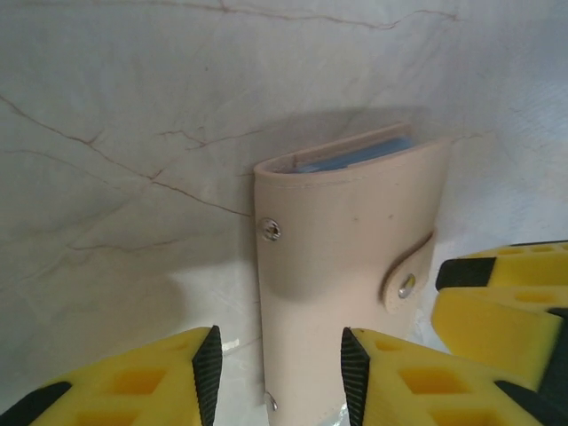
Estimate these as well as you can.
the spot at pixel (54, 154)/the spot at pixel (429, 209) farther from lens: the spot at pixel (429, 209)
camera depth of the spot at pixel (159, 279): 0.09 metres
d(the spot at pixel (157, 291), the spot at pixel (54, 154)): 0.04 metres
lens-to-spot at pixel (157, 291) distance: 0.09 metres
